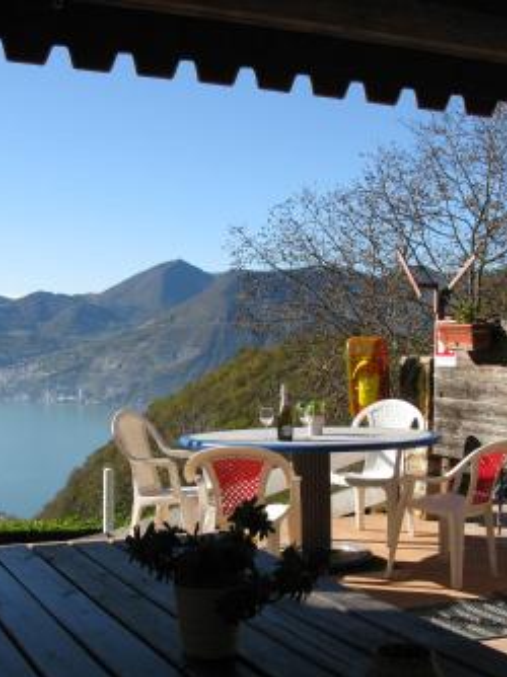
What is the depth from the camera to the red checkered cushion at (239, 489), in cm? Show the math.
Opposite edges: (225, 458), (225, 521)
Physical size parallel to the image plane ≈ 30.7 cm
Apparent size = 521 − 458 = 63 px
Focal length ≈ 1020 px
Depth = focal length × physical size / apparent size = 1020 × 30.7 / 63 = 497.0 cm
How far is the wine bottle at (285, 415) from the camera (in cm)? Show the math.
Opposite edges: (284, 383), (284, 440)
Physical size parallel to the image plane ≈ 30.2 cm
Apparent size = 440 − 383 = 57 px
Depth = focal length × physical size / apparent size = 1020 × 30.2 / 57 = 540.4 cm
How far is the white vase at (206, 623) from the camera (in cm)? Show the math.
Opposite edges: (205, 588), (205, 662)
Physical size parallel to the image plane ≈ 13.1 cm
Apparent size = 662 − 588 = 74 px
Depth = focal length × physical size / apparent size = 1020 × 13.1 / 74 = 180.6 cm
